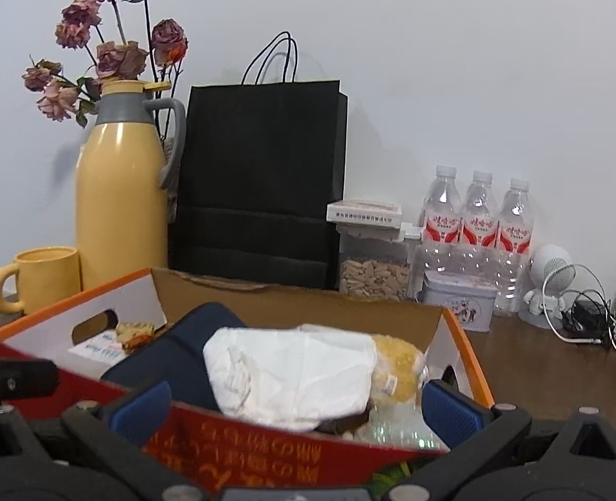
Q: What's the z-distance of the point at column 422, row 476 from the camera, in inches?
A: 2.3 inches
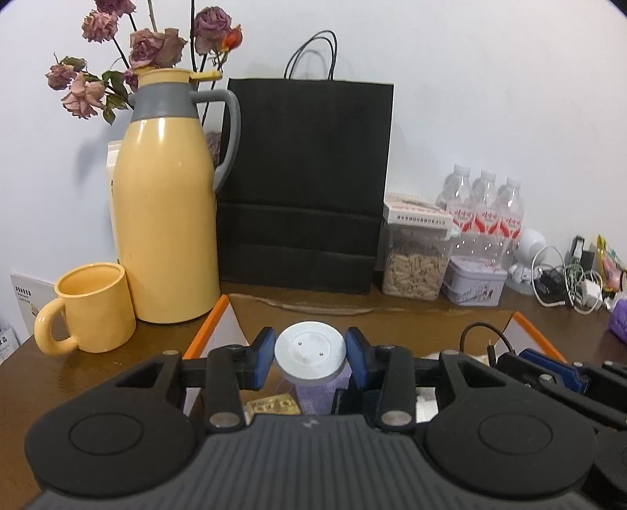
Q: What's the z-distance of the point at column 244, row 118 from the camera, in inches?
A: 15.5 inches
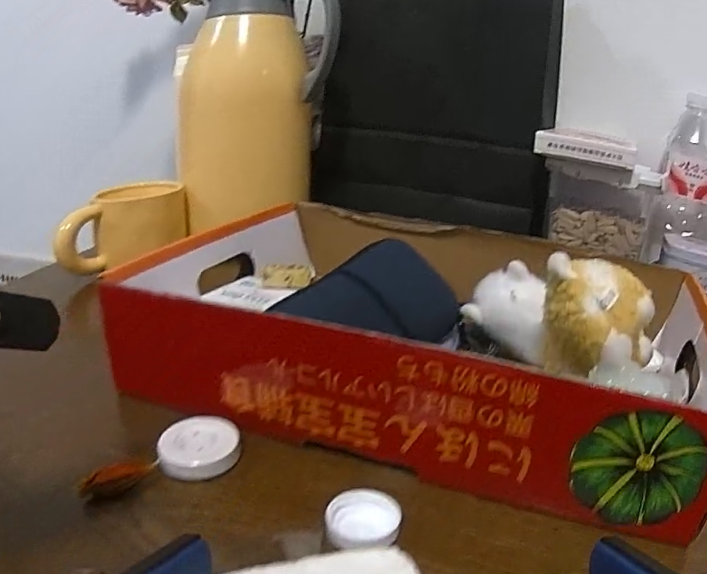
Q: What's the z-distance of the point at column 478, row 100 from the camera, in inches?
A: 22.7 inches
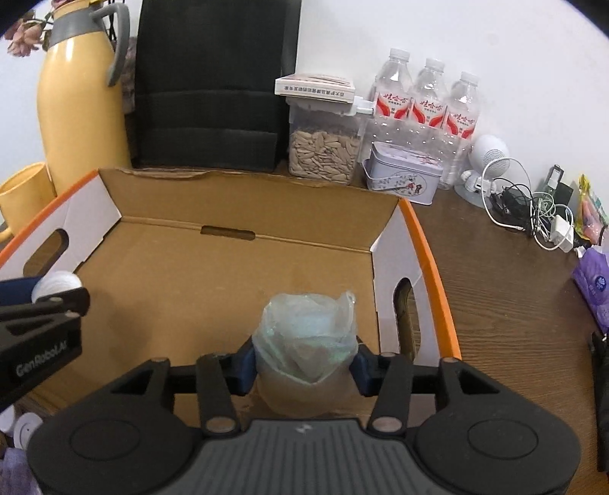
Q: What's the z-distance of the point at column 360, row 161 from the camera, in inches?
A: 17.0 inches
